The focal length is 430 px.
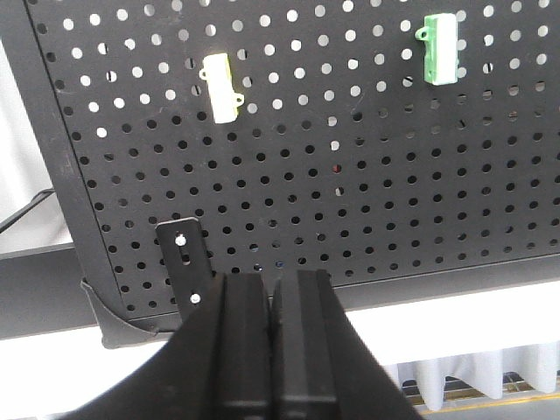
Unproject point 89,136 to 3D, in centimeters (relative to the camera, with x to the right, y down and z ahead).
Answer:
(-11.3, -3.4, 27.2)

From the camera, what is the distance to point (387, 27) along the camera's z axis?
25.3 centimetres

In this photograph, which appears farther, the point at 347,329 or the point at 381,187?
the point at 381,187

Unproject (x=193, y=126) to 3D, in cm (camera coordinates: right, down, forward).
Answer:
(-4.8, -4.1, 27.1)

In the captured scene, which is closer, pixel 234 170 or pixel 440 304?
pixel 234 170

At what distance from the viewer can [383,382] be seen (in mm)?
71

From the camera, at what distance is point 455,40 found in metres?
0.239

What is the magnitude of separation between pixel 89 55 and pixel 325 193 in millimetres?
168

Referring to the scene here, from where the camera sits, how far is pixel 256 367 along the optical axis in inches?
3.04

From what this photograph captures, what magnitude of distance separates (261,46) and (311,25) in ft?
0.103

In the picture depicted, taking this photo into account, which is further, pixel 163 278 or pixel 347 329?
pixel 163 278

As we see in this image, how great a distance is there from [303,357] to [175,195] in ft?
0.728

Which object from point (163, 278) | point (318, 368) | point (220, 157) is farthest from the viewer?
point (163, 278)

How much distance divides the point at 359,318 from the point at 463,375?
113.7cm

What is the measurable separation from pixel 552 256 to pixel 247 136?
0.231 m

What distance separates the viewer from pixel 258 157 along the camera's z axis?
283 mm

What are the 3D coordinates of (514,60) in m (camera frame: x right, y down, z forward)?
(0.147, -0.079, 0.261)

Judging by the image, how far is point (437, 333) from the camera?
0.986ft

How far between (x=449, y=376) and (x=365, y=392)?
1.398 metres

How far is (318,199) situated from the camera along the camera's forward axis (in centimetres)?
28.8

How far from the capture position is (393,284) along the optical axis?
0.312 m

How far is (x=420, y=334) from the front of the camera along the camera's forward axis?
0.987 ft

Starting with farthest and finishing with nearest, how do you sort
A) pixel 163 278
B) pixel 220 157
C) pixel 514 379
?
pixel 514 379
pixel 163 278
pixel 220 157
